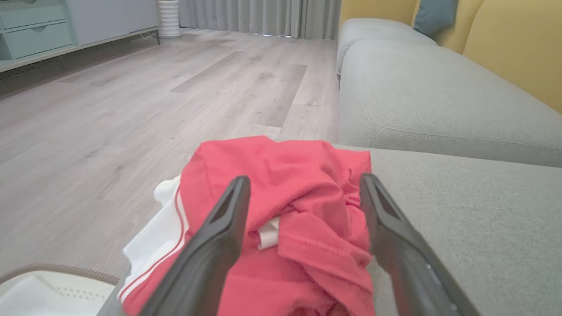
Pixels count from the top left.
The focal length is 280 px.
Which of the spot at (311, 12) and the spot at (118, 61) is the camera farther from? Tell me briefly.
the spot at (311, 12)
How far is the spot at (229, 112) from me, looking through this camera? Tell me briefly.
Estimated at 1.45 metres.
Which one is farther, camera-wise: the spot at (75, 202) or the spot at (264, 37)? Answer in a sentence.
The farther one is the spot at (264, 37).
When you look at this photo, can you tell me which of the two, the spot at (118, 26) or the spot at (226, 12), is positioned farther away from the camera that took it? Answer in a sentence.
I think the spot at (226, 12).
